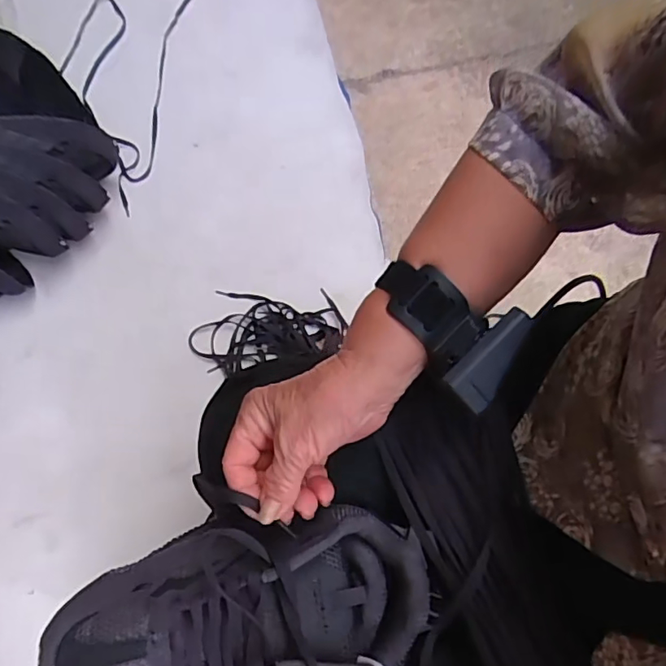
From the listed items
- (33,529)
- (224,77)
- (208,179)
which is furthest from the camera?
(224,77)

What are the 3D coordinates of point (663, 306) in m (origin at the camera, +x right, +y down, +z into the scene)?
(0.147, -0.011, 0.241)

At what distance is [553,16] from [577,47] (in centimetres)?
98.2

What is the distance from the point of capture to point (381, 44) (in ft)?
3.593

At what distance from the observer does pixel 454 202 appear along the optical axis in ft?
1.037

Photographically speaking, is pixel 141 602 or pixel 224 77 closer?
pixel 141 602

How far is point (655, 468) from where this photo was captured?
228mm

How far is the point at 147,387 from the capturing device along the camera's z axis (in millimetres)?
812

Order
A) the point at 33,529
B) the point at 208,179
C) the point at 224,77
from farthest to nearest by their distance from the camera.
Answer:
1. the point at 224,77
2. the point at 208,179
3. the point at 33,529

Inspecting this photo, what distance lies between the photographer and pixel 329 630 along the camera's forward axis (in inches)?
13.07

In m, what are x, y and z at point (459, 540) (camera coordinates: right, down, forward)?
(0.084, 0.138, 0.343)

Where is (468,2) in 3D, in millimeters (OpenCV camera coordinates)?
(272, -658, 1153)

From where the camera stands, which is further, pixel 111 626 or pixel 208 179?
pixel 208 179

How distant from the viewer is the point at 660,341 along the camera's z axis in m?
0.233

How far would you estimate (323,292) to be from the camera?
86.7cm

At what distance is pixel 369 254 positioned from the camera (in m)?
0.908

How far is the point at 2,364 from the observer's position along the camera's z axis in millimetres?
821

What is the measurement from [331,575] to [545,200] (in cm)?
26.8

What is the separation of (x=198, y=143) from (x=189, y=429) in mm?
511

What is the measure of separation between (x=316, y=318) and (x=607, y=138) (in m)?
0.601

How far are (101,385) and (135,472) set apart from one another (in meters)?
0.148

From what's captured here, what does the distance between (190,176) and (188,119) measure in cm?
13.3

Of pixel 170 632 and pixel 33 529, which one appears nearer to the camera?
pixel 170 632
